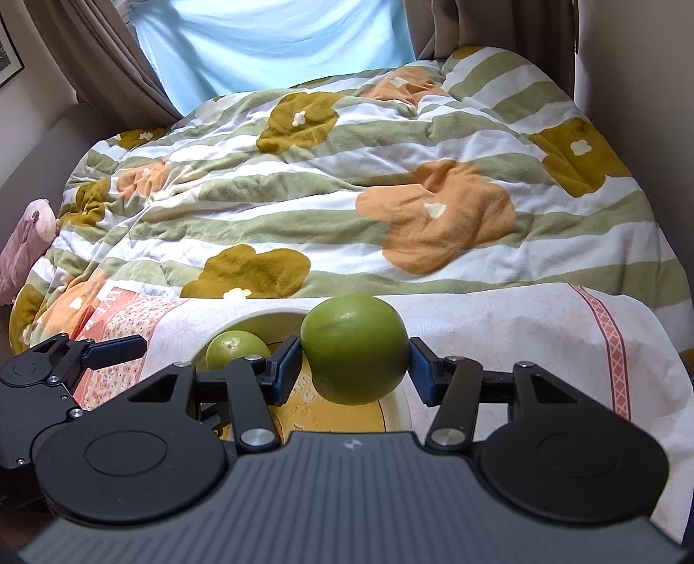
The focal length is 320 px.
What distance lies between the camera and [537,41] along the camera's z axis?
0.778 meters

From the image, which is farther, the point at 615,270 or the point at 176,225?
the point at 176,225

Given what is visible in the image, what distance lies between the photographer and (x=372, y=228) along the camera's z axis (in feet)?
1.811

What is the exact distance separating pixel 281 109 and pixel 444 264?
2.175 feet

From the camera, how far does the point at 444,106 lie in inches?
26.63

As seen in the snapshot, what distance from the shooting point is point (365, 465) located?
5.0 cm

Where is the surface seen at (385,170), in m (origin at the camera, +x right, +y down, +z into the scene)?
(0.071, -0.195, 0.635)

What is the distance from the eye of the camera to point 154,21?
937mm

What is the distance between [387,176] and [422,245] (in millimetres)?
195

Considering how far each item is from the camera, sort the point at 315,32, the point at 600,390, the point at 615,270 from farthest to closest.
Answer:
the point at 315,32
the point at 615,270
the point at 600,390

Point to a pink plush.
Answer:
(26, 243)

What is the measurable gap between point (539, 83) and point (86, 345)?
976 millimetres

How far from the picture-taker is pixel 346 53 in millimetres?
1111

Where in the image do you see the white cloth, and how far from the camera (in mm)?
[521, 330], 229 mm

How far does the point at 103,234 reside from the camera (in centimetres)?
82.9

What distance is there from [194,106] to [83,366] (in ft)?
5.135

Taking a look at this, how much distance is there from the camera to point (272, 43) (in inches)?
43.02

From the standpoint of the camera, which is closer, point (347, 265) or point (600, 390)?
point (600, 390)

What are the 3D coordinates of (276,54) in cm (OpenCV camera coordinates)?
(-31.5, -90.1, 113.2)
